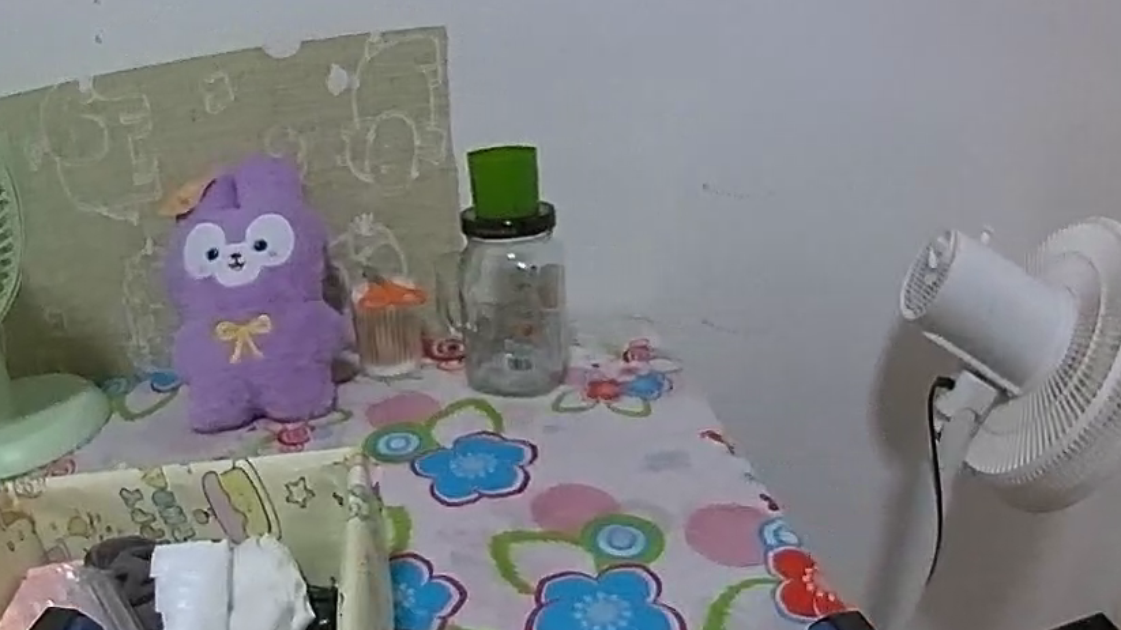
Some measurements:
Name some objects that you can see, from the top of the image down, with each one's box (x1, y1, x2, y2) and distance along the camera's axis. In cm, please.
- purple plush toy: [165, 155, 347, 431], 62.6 cm
- glass jar: [456, 204, 569, 396], 62.6 cm
- small orange-lidded container: [353, 276, 428, 378], 67.2 cm

